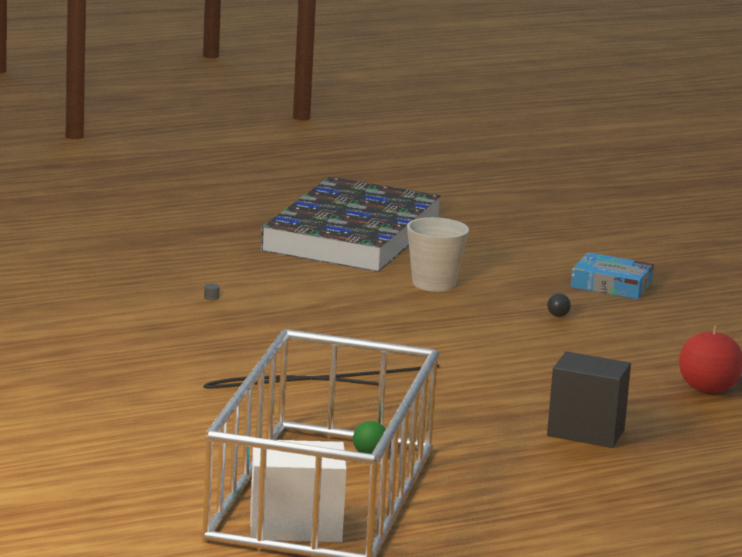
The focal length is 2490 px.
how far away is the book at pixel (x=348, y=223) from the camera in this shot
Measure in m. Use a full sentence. The camera sees the book at pixel (x=348, y=223) at a depth of 3.38m.
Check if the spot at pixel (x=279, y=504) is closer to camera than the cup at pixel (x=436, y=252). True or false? true
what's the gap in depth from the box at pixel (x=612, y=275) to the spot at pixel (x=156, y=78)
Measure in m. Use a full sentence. Taking the box at pixel (x=612, y=275) as the reference, the spot at pixel (x=156, y=78) is farther away by 0.86m.
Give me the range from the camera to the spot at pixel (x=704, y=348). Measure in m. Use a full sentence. From the lens, the spot at pixel (x=704, y=348) is about 2.94m away.
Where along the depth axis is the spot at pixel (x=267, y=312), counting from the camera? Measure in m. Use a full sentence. Relative to the camera, the spot at pixel (x=267, y=312) sits at a depth of 3.14m.
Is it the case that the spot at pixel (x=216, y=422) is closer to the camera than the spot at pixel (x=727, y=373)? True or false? true
